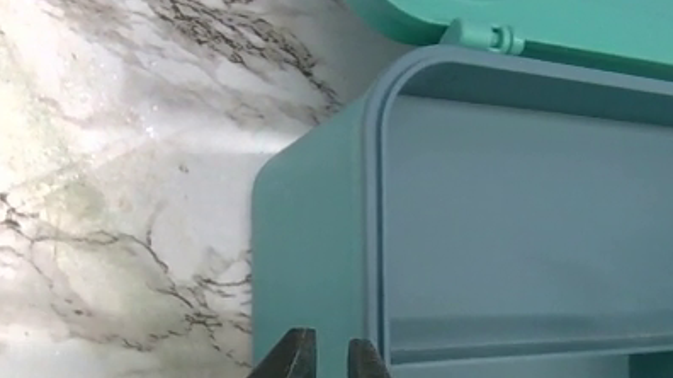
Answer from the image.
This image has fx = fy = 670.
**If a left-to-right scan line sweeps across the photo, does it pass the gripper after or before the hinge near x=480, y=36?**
Before

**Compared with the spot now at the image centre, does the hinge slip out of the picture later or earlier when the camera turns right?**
Later

